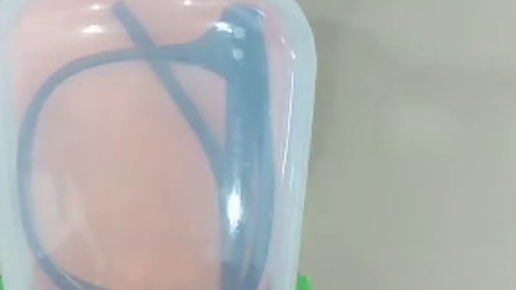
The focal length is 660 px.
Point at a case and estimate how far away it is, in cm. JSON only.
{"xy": [143, 113], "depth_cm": 11.5}
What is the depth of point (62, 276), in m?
0.119
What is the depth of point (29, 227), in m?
0.117
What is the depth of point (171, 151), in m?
0.116
